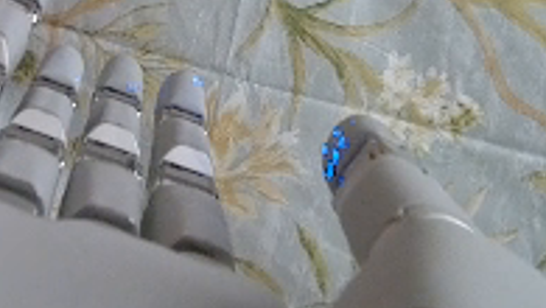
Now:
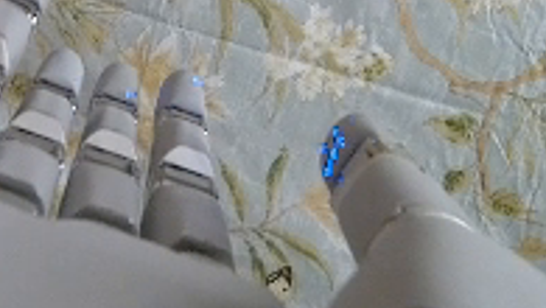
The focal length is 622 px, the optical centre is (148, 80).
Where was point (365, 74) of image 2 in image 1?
[452, 126]
